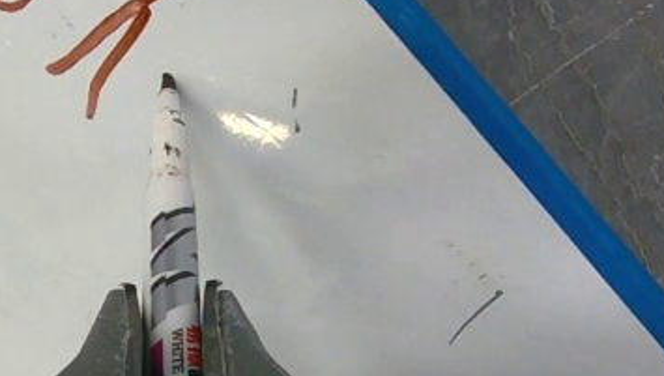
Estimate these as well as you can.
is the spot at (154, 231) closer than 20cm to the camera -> Yes
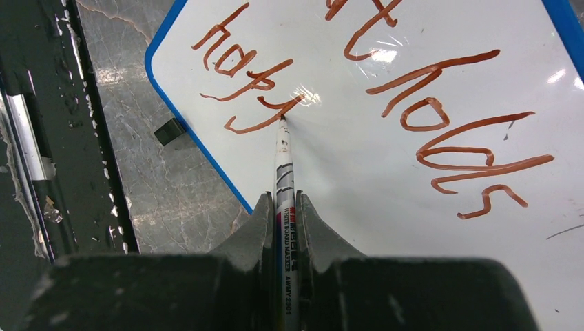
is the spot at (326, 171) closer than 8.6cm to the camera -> No
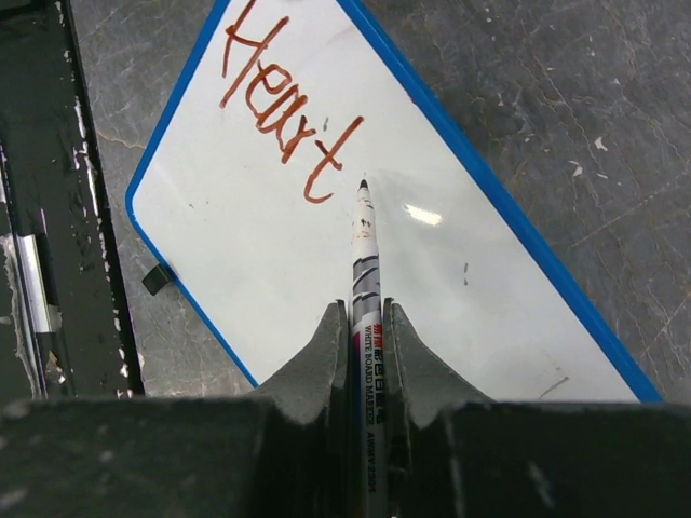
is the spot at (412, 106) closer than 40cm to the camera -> Yes
